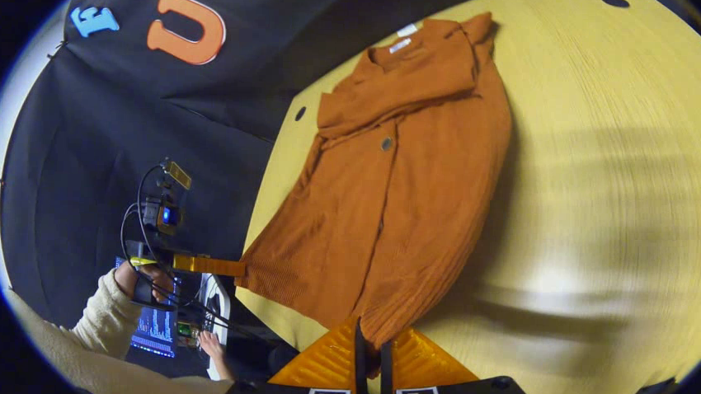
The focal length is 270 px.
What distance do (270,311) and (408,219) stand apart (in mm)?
403

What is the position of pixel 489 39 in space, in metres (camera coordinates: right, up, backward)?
(0.208, 0.281, -0.297)

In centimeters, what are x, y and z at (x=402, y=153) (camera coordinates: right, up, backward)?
(7.1, 6.9, -35.7)

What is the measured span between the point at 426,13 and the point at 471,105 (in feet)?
1.165

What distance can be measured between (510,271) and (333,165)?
0.366 m

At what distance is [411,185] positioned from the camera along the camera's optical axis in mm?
322

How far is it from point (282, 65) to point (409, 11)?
387mm

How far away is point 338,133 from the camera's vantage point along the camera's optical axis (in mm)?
494

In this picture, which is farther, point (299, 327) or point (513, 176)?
point (299, 327)

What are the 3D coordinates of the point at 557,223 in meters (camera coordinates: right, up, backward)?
(0.183, -0.027, -0.180)

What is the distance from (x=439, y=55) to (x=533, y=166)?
27.2 centimetres

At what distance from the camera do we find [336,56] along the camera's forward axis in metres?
0.618

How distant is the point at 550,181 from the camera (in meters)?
0.198

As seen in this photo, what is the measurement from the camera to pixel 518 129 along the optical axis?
9.52 inches

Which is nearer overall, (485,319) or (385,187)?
(485,319)

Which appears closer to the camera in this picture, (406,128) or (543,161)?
(543,161)

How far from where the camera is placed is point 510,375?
0.494 feet

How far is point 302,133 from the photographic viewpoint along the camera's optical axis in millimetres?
693

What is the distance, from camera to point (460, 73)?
30.1cm

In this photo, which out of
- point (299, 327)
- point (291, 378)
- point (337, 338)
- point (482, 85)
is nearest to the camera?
point (291, 378)

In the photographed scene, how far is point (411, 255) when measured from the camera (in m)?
0.278

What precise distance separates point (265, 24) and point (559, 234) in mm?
699

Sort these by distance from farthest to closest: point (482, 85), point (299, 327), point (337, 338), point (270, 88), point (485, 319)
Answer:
point (270, 88) → point (299, 327) → point (482, 85) → point (485, 319) → point (337, 338)
